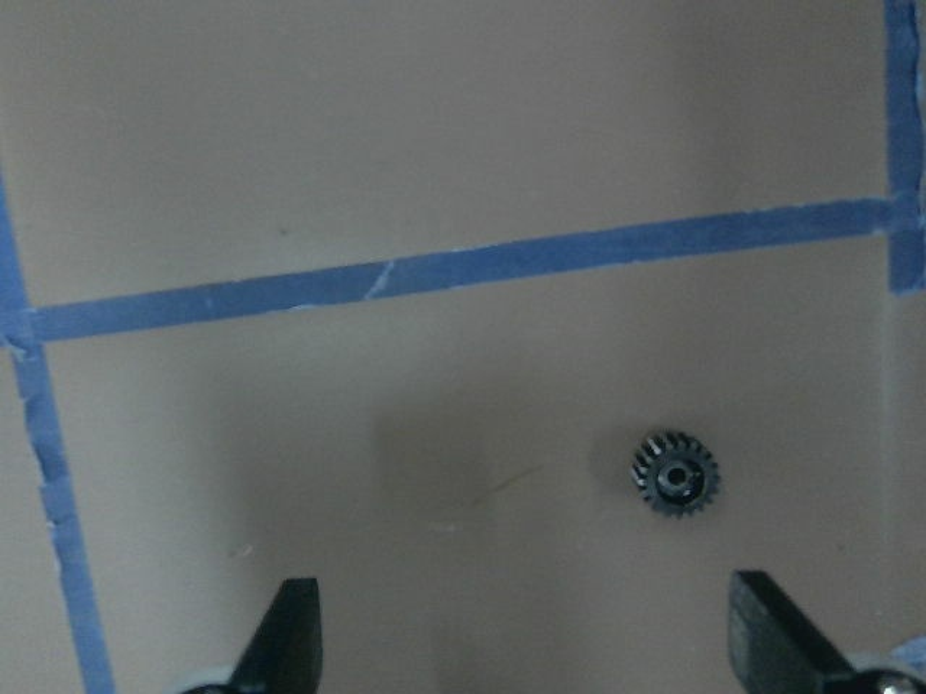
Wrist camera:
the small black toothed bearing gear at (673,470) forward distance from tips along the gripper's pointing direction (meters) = 0.03
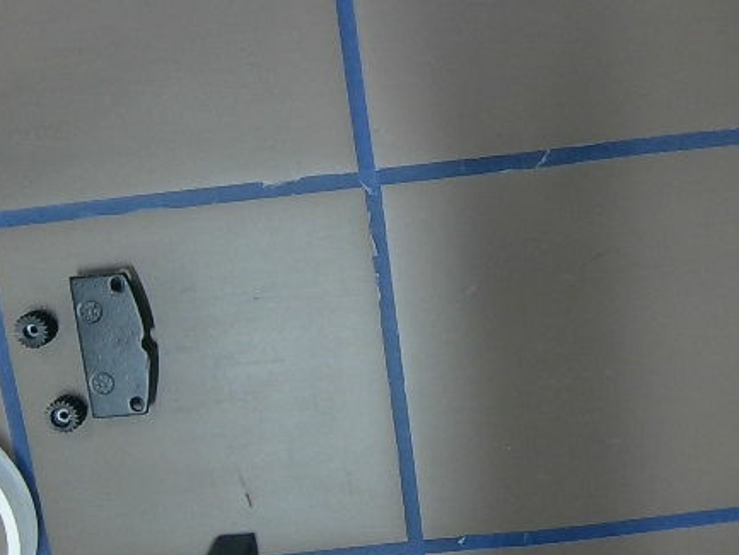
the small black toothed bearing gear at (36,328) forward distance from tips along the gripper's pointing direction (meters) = 0.32
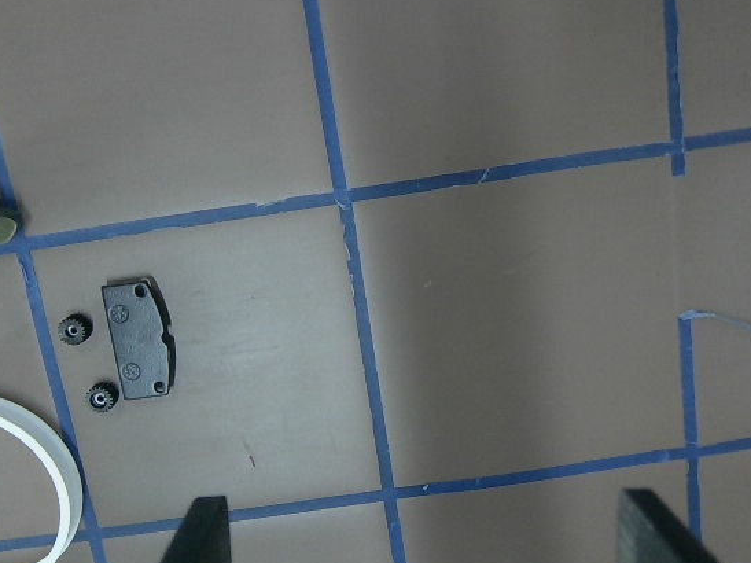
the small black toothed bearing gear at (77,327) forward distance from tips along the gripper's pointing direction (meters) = 0.31
